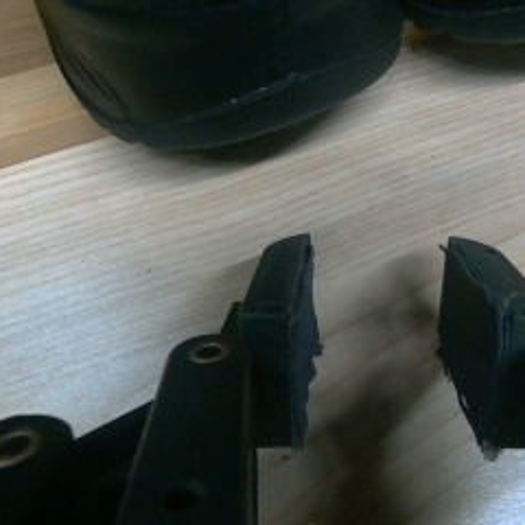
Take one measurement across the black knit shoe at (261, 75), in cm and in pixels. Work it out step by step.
Physical size ≈ 7.4 cm
Edges: (64, 75), (379, 75)
Size in the image = 379 − 64 = 315 px
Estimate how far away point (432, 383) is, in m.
0.10
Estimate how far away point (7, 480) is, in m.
0.05
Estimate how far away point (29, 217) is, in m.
0.12
